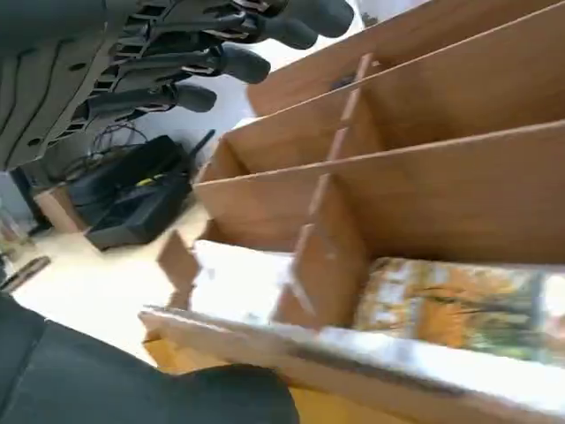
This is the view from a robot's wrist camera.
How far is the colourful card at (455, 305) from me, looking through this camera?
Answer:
about 141 mm
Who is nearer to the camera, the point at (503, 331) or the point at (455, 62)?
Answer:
the point at (503, 331)
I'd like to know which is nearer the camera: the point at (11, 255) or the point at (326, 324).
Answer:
the point at (326, 324)
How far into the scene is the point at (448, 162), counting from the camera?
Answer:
about 136 mm
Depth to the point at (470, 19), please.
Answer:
about 172 mm
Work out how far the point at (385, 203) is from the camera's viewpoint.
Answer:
about 160 mm
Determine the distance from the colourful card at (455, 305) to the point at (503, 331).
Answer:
about 17 mm
